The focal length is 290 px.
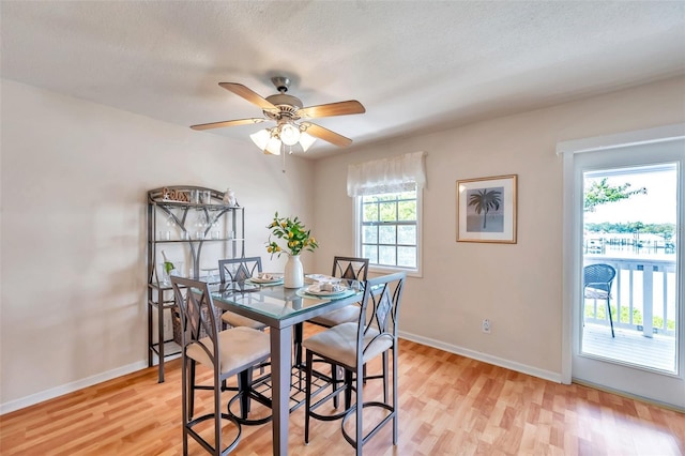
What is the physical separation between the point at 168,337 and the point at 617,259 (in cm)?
417

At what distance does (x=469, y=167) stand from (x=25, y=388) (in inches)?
166

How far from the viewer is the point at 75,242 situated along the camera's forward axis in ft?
7.89

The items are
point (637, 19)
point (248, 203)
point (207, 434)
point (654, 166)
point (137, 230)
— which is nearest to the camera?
point (637, 19)

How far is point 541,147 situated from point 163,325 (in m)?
3.86

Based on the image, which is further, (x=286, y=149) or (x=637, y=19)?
(x=286, y=149)

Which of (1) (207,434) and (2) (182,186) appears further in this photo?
(2) (182,186)

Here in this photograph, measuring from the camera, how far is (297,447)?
5.82 ft

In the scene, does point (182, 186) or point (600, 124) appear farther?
point (182, 186)

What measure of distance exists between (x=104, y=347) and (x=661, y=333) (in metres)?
4.58

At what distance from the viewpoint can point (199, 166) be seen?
3.16 m

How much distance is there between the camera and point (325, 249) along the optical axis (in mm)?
4348

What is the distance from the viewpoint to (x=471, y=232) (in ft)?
9.81

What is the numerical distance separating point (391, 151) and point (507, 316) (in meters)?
2.21

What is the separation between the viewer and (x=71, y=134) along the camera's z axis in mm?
2389

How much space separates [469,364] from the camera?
2848 mm

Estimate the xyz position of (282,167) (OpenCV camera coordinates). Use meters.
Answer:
(-0.85, -0.85, 4.04)

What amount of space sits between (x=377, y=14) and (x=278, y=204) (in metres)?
2.82

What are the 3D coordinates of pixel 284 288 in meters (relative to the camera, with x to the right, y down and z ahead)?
(-0.44, 0.45, 2.16)

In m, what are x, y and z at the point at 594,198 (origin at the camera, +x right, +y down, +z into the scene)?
(2.15, -0.25, 2.47)

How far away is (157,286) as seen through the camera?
8.69ft

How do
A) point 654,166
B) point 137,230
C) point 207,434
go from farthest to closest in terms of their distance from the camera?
point 137,230, point 654,166, point 207,434

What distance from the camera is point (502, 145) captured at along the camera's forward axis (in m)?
2.79
